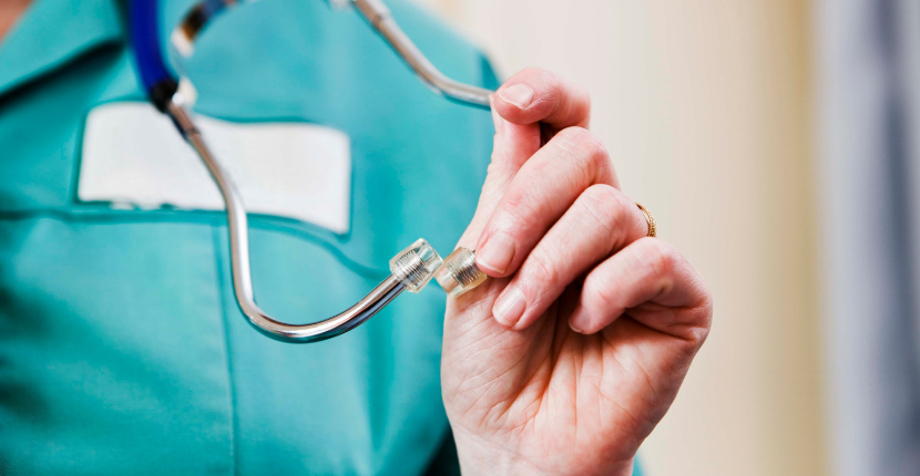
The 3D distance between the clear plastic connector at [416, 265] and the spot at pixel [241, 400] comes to 11.0 centimetres.
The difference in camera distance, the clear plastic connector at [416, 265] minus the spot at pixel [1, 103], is -7.7 centimetres.
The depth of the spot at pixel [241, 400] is 23.1 centimetres.
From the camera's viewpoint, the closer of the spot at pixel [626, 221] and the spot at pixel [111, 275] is the spot at pixel [626, 221].
